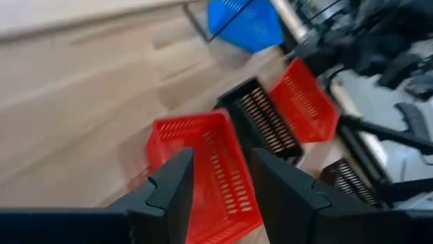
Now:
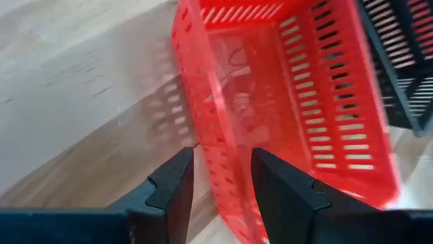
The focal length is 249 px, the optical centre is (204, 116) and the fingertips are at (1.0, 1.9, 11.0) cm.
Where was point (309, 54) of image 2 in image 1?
[217, 149]
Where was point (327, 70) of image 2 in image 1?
[226, 157]
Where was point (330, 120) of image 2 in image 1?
[231, 185]
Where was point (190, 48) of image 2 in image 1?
[155, 151]
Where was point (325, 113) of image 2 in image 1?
[228, 181]
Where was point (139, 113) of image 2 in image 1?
[128, 187]
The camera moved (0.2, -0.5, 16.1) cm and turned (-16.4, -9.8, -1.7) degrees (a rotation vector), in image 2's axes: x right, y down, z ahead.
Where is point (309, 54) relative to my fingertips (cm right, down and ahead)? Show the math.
Match in image 1: (217, 149)
Lens distortion: small
Corrected for the turn = (217, 149) rotated by (16.4, 9.8, 1.7) degrees = (261, 78)
Disparity in x = 261 − 309 = -48 px
Pixels from centre = 261 − 204 = 57 px
Depth = (focal length × move right − pixels from centre × move ahead) ÷ disparity = (249 × 0.2 − 57 × 16.1) ÷ (-48) = (49.8 − 917.7) ÷ (-48) = -867.9 ÷ (-48) = 18.1 cm
Right of the camera = (x − centre x) × depth ÷ focal length = (309 − 204) × 18.1 ÷ 249 = 7.6 cm
Down from the camera = (y − centre y) × depth ÷ focal length = (54 − 116) × 18.1 ÷ 249 = -4.5 cm
Offset = (right, down, depth) − fingertips = (7.6, -4.5, 18.1) − (1.0, 1.9, 11.0) = (6.6, -6.4, 7.1) cm
Would closing now pinch that exact spot? no
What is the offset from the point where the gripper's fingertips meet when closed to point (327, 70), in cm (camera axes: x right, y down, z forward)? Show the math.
Match in image 1: (226, 157)
Lens distortion: small
Corrected for the turn = (226, 157) rotated by (16.4, 9.8, 1.7) degrees = (270, 86)
Disparity in x = 270 − 327 = -57 px
Pixels from centre = 270 − 204 = 66 px
Depth = (focal length × move right − pixels from centre × move ahead) ÷ disparity = (249 × 0.2 − 66 × 16.1) ÷ (-57) = (49.8 − 1062.6) ÷ (-57) = -1012.8 ÷ (-57) = 17.8 cm
Right of the camera = (x − centre x) × depth ÷ focal length = (327 − 204) × 17.8 ÷ 249 = 8.8 cm
Down from the camera = (y − centre y) × depth ÷ focal length = (70 − 116) × 17.8 ÷ 249 = -3.3 cm
Offset = (right, down, depth) − fingertips = (8.8, -3.3, 17.8) − (1.0, 1.9, 11.0) = (7.8, -5.2, 6.8) cm
Would closing now pinch that exact spot? no
